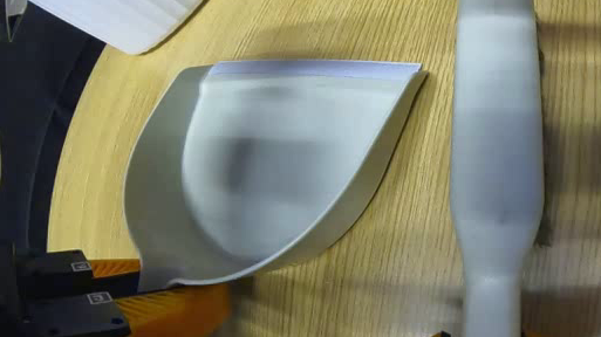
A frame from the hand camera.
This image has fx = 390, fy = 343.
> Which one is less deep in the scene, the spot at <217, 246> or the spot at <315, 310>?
spot at <315, 310>
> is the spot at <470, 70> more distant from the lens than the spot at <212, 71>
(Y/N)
N
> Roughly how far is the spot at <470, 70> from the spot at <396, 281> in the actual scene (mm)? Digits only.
117
